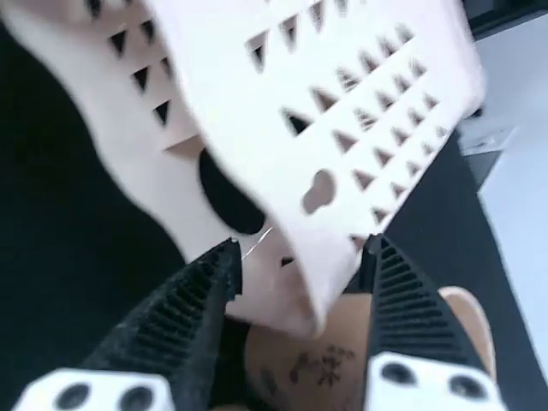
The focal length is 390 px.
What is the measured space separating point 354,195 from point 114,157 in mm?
99

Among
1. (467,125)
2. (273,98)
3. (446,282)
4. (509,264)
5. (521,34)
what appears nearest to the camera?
(273,98)

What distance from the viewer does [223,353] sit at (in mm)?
187

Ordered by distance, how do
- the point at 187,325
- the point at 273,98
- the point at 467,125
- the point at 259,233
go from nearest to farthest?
the point at 187,325
the point at 273,98
the point at 259,233
the point at 467,125

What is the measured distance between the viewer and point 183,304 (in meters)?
0.101

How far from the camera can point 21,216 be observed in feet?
0.462

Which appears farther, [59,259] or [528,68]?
[528,68]

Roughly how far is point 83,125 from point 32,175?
0.028 m

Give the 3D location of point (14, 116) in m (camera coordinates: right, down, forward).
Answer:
(-0.092, -0.030, 0.141)

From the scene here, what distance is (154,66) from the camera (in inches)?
6.90

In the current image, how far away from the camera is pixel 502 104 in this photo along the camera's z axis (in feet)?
4.382

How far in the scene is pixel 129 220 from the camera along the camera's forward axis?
0.164m

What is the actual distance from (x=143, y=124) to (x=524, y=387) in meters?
0.444

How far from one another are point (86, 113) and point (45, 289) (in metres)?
0.070

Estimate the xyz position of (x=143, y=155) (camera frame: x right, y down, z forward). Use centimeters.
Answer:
(-5.5, -1.9, 17.0)

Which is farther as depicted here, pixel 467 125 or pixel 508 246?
pixel 467 125

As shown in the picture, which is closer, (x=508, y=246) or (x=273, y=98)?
(x=273, y=98)

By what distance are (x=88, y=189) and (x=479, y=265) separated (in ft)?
1.089

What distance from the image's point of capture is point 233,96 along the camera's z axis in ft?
0.403

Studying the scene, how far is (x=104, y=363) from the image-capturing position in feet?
0.268

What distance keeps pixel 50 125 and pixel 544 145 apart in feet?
4.025

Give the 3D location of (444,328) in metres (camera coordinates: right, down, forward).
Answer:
(0.041, 0.030, 0.091)

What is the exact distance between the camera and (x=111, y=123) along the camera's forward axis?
16.3 centimetres
